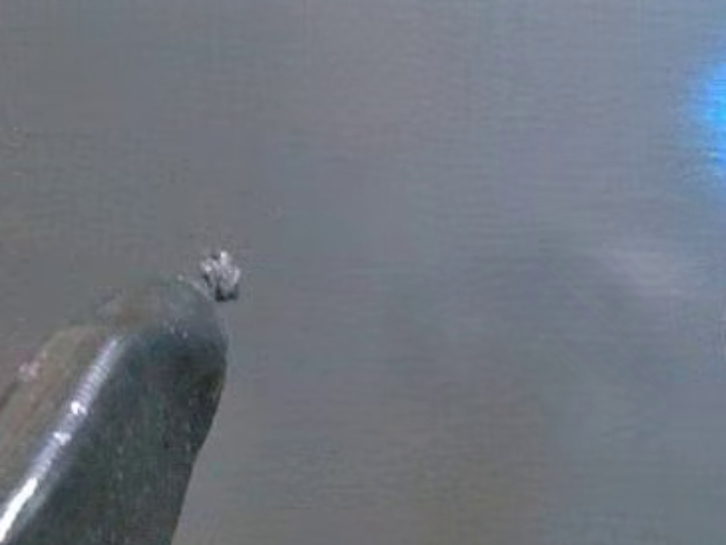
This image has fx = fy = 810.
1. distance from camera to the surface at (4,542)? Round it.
Around 6 centimeters.
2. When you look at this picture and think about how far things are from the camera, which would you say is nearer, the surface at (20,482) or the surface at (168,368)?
The surface at (20,482) is in front.
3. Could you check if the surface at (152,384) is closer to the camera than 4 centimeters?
no
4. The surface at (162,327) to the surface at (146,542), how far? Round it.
About 2 centimeters apart.
